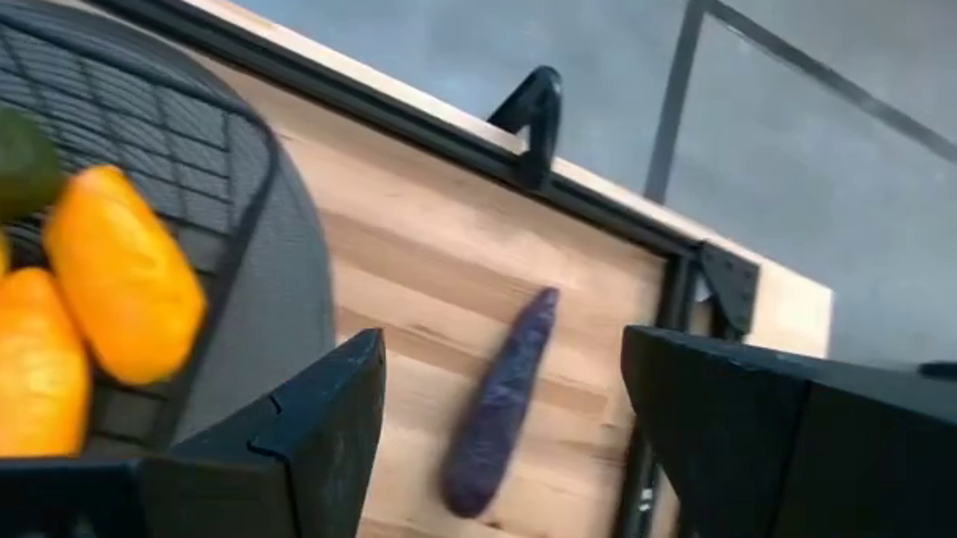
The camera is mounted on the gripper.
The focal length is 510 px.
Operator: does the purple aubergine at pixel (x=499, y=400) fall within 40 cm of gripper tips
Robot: Yep
